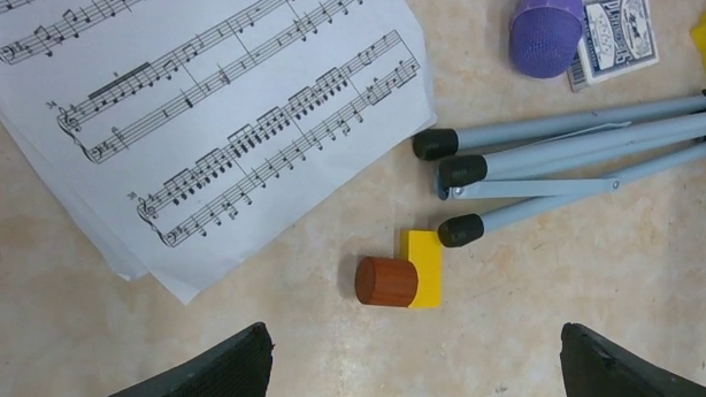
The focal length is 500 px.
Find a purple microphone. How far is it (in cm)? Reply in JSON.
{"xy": [545, 53], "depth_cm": 33.3}
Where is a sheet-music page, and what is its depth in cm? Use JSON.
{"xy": [196, 109], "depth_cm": 26.0}
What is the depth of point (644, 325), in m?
0.454
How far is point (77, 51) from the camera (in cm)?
23.4
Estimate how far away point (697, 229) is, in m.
0.484
